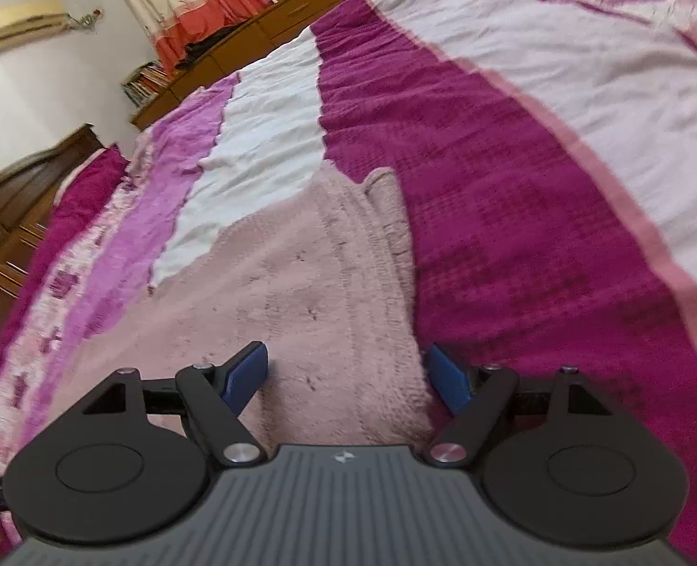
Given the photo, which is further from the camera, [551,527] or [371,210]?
[371,210]

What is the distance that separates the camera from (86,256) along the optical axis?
0.866 m

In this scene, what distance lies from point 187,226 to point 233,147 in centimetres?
20.0

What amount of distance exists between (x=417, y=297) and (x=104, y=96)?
9.294 ft

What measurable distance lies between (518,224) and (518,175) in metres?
0.039

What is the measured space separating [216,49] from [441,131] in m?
2.322

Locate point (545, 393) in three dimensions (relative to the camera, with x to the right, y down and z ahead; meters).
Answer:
(0.051, 0.030, 0.078)

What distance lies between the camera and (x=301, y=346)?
0.177m

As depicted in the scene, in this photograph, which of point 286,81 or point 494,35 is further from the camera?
point 286,81

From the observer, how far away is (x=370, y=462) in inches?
2.18

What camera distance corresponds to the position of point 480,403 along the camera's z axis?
7.3 centimetres

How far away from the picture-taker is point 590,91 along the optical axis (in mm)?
179

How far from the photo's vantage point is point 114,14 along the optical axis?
1.678 m

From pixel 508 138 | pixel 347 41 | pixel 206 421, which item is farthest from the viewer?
pixel 347 41

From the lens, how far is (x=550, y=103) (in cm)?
19.6

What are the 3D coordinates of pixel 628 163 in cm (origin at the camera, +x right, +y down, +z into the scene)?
(15.5, -6.3, 13.7)

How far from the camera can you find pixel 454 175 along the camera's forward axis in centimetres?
21.7
